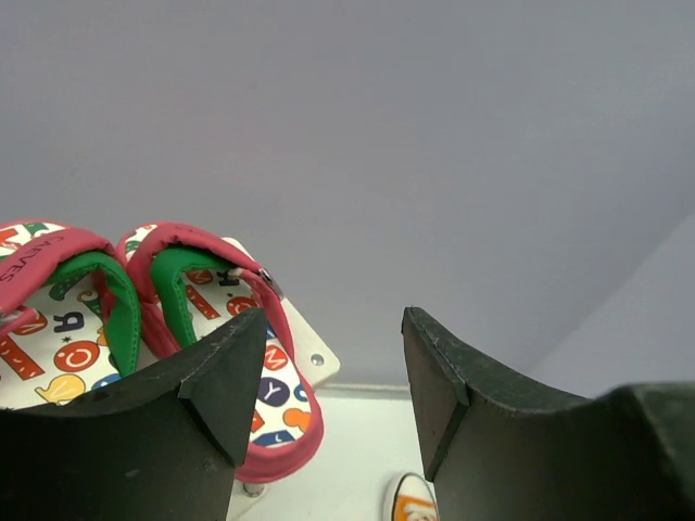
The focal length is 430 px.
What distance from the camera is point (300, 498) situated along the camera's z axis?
628mm

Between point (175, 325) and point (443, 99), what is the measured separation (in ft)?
1.180

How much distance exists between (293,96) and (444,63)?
0.159m

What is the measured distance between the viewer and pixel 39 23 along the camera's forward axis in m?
0.355

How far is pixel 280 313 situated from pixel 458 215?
1.121ft

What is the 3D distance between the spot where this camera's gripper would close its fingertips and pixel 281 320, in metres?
0.189

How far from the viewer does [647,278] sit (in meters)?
0.714

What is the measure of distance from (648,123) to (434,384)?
1.962ft

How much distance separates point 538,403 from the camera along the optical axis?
0.211 ft

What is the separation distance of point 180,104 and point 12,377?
0.284 m

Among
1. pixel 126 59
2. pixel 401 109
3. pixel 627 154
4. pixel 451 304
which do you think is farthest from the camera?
pixel 451 304

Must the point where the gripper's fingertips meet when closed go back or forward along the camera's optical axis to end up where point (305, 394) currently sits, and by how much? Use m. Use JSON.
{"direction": "forward", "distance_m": 0.164}

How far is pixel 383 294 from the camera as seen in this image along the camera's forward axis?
0.669m

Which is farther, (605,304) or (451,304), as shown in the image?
(605,304)

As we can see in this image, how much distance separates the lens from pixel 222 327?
0.120 m

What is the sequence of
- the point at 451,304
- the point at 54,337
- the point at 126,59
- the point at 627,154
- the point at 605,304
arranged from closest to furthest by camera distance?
1. the point at 54,337
2. the point at 126,59
3. the point at 627,154
4. the point at 451,304
5. the point at 605,304

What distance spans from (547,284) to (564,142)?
0.916 feet

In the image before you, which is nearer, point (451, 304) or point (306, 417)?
point (306, 417)

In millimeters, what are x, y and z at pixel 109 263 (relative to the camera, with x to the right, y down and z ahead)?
(-160, -2, 279)

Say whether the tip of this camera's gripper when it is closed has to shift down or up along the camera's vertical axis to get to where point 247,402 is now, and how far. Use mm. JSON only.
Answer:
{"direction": "down", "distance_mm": 23}

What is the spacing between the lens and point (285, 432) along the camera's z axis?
285 millimetres

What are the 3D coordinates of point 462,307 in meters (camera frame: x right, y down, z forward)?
(0.191, 0.070, 0.728)

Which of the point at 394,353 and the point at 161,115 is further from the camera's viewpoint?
the point at 394,353

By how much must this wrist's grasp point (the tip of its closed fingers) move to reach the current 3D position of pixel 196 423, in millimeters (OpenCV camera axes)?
(-25, 15, -66)

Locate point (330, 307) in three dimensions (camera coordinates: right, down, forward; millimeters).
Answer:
(-31, 64, 667)

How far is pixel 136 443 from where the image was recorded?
61 mm

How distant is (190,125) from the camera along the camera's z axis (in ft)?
1.423
